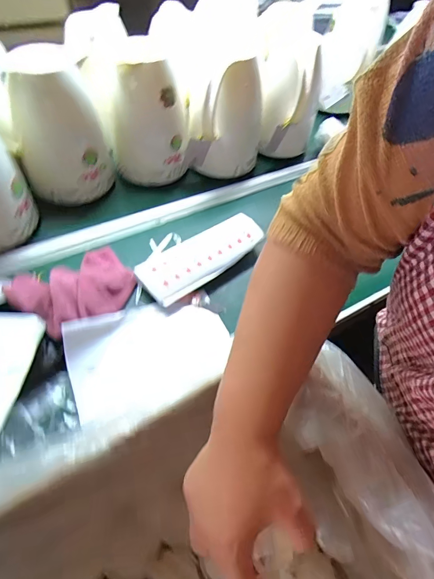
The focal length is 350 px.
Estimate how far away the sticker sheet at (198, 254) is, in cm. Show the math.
Edge pixels: (144, 288), (254, 220)
True size ≈ 22.2 cm
Size in the image = sqrt((254 - 144)^2 + (288 - 220)^2) = 129 px
Depth = focal length * true size / size in the image = 350 * 22.2 / 129 = 60.2 cm
